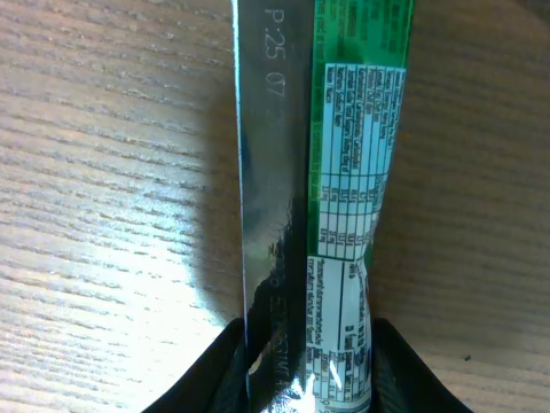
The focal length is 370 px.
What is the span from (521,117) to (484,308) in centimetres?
4.9

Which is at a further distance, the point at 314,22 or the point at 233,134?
the point at 233,134

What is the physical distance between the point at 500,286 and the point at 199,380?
0.248ft

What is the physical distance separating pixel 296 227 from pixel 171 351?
2.34 inches

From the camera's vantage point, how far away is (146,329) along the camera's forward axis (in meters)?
0.102

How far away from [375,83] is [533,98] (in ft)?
0.143

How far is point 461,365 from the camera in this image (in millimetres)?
99

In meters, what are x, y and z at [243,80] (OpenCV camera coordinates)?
(-0.005, -0.022, 0.067)

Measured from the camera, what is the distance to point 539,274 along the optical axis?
88mm

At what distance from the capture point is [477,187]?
0.083 metres

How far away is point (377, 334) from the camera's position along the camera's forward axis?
0.263 feet

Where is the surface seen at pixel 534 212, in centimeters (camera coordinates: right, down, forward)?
(6.2, 0.2, 8.4)

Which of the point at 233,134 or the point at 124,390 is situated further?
the point at 124,390

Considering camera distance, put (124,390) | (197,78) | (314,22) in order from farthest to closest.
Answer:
(124,390) → (197,78) → (314,22)

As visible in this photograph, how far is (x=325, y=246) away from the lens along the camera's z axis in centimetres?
6.7

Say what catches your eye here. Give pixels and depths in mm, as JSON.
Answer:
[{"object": "green packet", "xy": [361, 172], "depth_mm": 63}]

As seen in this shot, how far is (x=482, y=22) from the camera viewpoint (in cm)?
7.2

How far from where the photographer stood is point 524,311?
0.302ft
